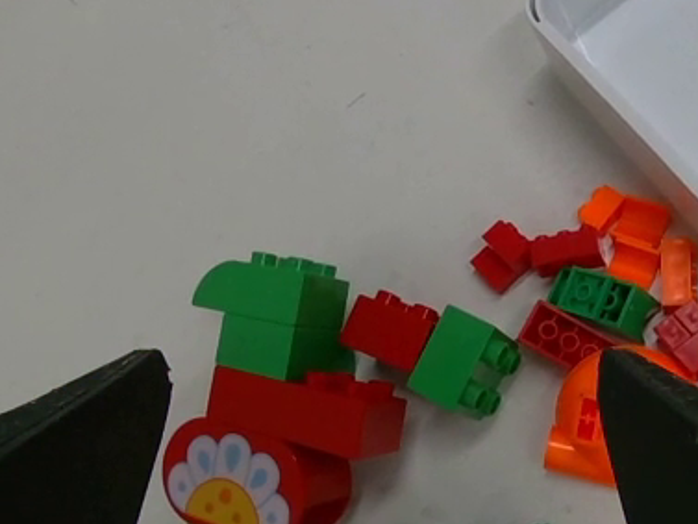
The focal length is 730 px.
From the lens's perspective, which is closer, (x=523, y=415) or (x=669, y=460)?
(x=669, y=460)

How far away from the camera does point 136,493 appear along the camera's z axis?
13.8 centimetres

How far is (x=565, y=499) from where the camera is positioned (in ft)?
0.771

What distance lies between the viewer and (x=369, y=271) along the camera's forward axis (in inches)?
11.74

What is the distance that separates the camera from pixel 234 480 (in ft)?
0.822

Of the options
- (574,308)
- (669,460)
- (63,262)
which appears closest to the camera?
(669,460)

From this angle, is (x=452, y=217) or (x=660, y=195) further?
(x=452, y=217)

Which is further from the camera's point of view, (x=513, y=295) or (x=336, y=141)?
(x=336, y=141)

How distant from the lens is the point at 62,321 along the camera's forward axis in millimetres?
375

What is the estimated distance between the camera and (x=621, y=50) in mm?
269

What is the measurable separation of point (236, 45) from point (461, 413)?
228 millimetres

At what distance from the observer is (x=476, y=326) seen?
0.775 feet

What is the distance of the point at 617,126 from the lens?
0.243 metres

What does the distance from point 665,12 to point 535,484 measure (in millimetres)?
180

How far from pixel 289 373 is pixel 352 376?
2.6cm

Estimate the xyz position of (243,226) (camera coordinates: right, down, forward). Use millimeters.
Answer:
(-48, -16, 337)

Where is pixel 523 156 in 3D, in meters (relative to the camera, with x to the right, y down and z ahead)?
(0.069, -0.041, 0.281)

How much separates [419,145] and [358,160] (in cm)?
2.9

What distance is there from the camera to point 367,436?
9.20 inches

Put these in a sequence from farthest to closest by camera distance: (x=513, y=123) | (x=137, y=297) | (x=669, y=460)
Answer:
1. (x=137, y=297)
2. (x=513, y=123)
3. (x=669, y=460)

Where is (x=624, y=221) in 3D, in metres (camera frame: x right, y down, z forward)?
(0.098, -0.014, 0.251)

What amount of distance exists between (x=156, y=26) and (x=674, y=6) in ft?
0.891

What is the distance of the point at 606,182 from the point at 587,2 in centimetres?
7.0
